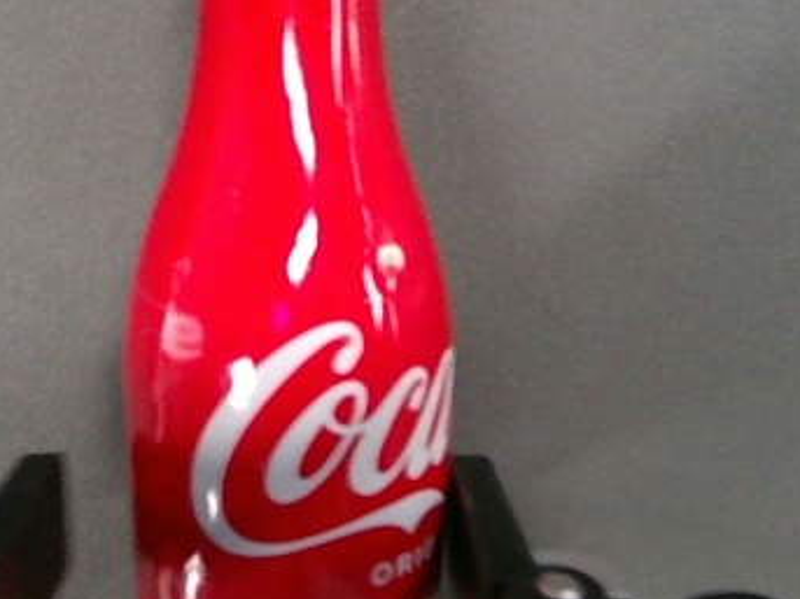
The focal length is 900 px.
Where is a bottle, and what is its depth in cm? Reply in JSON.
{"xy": [285, 350], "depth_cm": 11.7}
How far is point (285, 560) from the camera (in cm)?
11.9
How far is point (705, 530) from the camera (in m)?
0.174
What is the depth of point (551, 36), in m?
0.163
